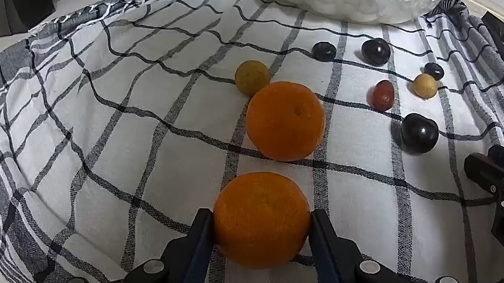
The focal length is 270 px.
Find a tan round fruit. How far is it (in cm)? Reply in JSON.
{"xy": [253, 75], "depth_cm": 19.1}
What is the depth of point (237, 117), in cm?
18.8
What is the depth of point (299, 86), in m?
0.15
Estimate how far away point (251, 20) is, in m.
0.28
